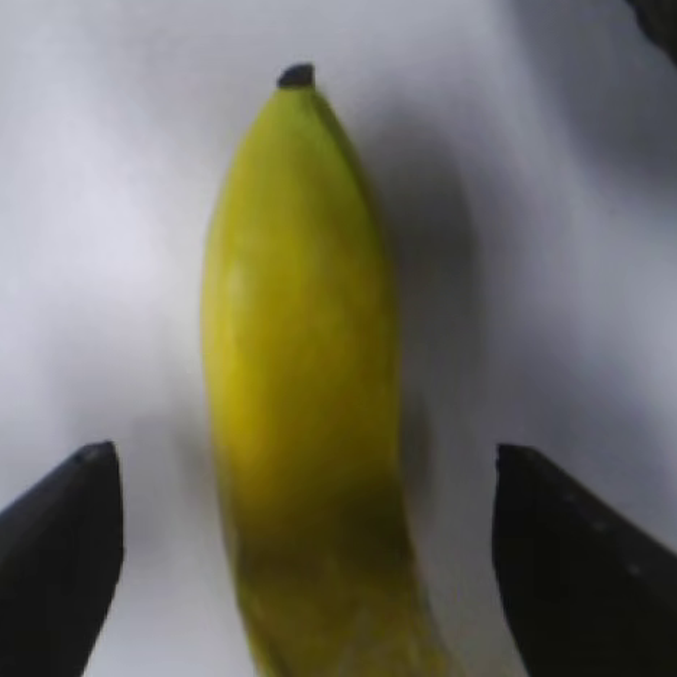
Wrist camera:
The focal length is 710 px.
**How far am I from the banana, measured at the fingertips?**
About 1.1 inches straight-line.

